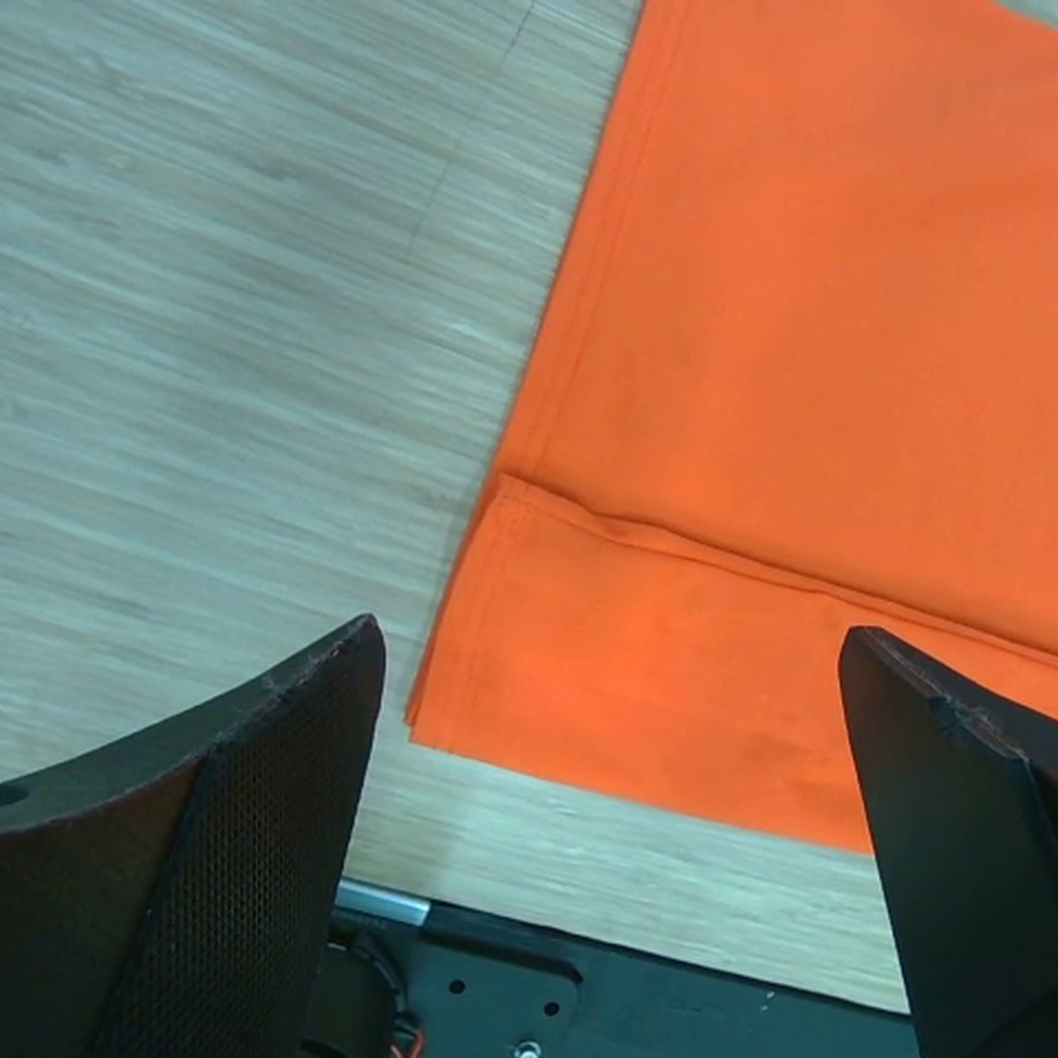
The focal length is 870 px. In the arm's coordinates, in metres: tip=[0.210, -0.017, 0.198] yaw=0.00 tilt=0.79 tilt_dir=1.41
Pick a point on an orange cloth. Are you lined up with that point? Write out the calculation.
Orange cloth: pixel (942, 329)
Where the gripper would land if lowered vertically: (544, 534)
Offset right in the picture ≈ 0.161 m
Offset up in the picture ≈ 0.081 m
Picture right, in the arm's axes = (cos(yaw), sin(yaw)) = (cos(0.00), sin(0.00)) = (1.000, 0.000)
Picture up, in the arm's axes = (-sin(yaw), cos(yaw)) = (0.000, 1.000)
Move = offset right * picture right + offset up * picture up = 0.161 * (1.000, 0.000) + 0.081 * (0.000, 1.000) = (0.161, 0.081) m
New position = tip + move = (0.210, -0.017) + (0.161, 0.081) = (0.371, 0.064) m
Length of the move = sqrt(0.161^2 + 0.081^2) = 0.180 m
Lined up (within 0.02 m)? 0.180 >= 0.02, so no
